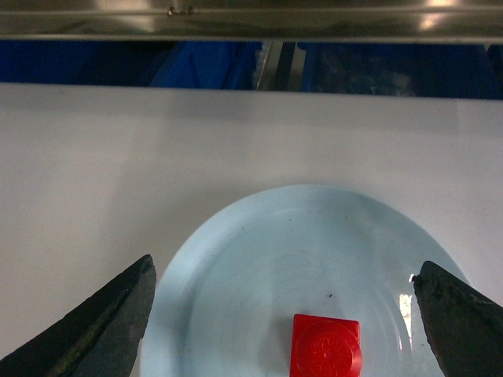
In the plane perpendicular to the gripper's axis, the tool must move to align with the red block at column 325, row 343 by 2.4cm to the right and 6.8cm down.
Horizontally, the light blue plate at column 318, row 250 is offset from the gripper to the right.
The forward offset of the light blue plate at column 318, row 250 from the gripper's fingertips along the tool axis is 7.7cm.
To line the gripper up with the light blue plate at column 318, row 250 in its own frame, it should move 2.9cm to the right and 5.9cm down.
